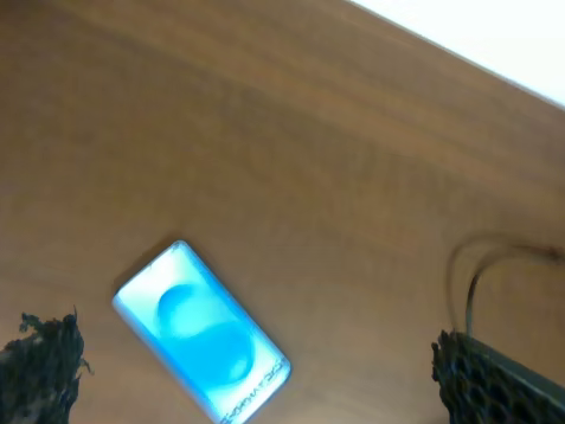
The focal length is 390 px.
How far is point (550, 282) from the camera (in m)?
0.45
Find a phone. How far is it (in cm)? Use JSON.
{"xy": [174, 303], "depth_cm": 33.8}
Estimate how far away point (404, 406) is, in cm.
37.8
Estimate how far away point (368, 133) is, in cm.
42.3
